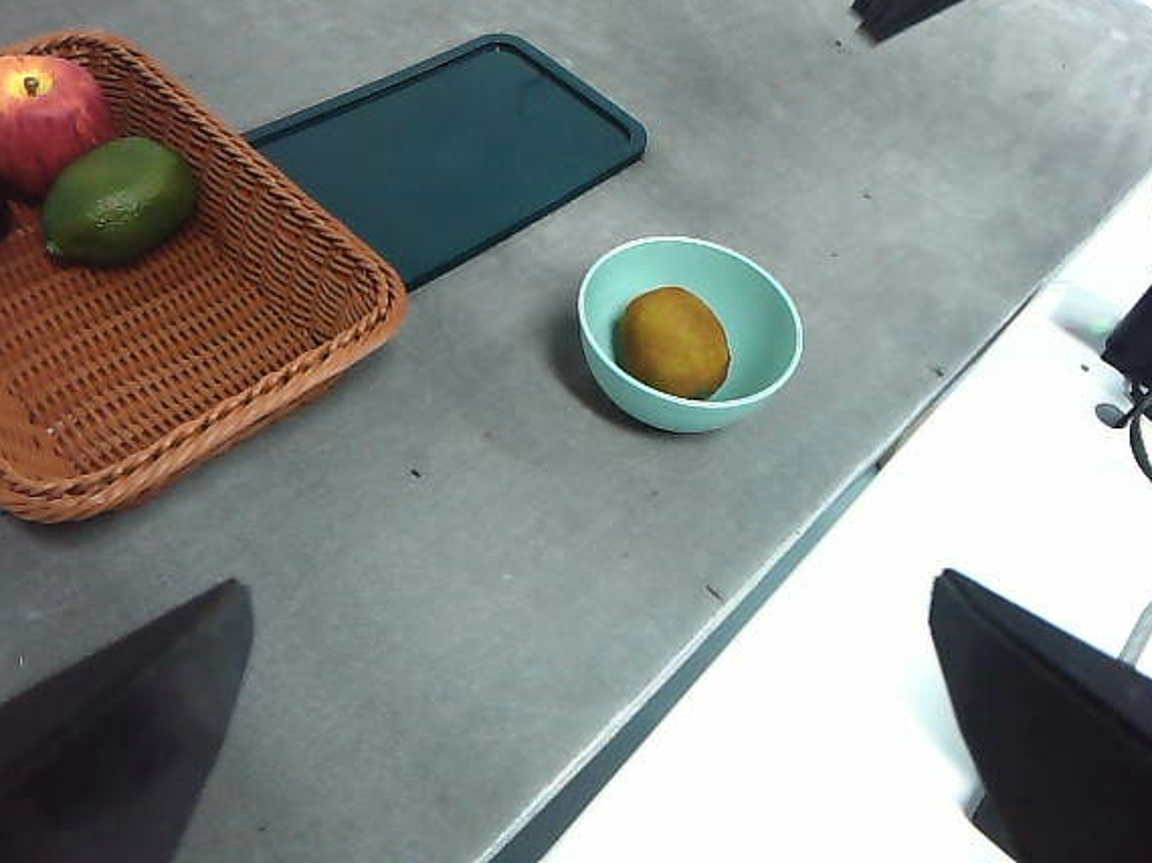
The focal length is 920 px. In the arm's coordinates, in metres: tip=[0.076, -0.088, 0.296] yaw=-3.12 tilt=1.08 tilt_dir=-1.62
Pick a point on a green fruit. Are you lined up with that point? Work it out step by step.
Green fruit: pixel (124, 197)
Going straight down, the gripper lands: below the image
Error right in the image ≈ -0.212 m
Error up in the image ≈ 0.318 m
Image right, in the arm's axes = (cos(yaw), sin(yaw)) = (cos(-3.12), sin(-3.12)) = (-1.000, -0.022)
Image up, in the arm's axes = (-sin(yaw), cos(yaw)) = (0.022, -1.000)
Move = error right × image right + error up × image up = -0.212 × (-1.000, -0.022) + 0.318 × (0.022, -1.000) = (0.219, -0.313) m
Goal = tip + move = (0.076, -0.088) + (0.219, -0.313) = (0.295, -0.401) m
Distance to move = √(0.219² + (-0.313)²) = 0.382 m
Lined up (within 0.02 m)? 0.382 ≥ 0.02, so no
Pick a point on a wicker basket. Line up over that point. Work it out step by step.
Wicker basket: pixel (87, 387)
Going straight down, the gripper lands: below the image
Error right in the image ≈ -0.214 m
Error up in the image ≈ 0.233 m
Image right, in the arm's axes = (cos(yaw), sin(yaw)) = (cos(-3.12), sin(-3.12)) = (-1.000, -0.022)
Image up, in the arm's axes = (-sin(yaw), cos(yaw)) = (0.022, -1.000)
Move = error right × image right + error up × image up = -0.214 × (-1.000, -0.022) + 0.233 × (0.022, -1.000) = (0.219, -0.228) m
Goal = tip + move = (0.076, -0.088) + (0.219, -0.228) = (0.295, -0.316) m
Distance to move = √(0.219² + (-0.228)²) = 0.316 m
Lined up to begin with (within 0.02 m)? 0.316 ≥ 0.02, so no
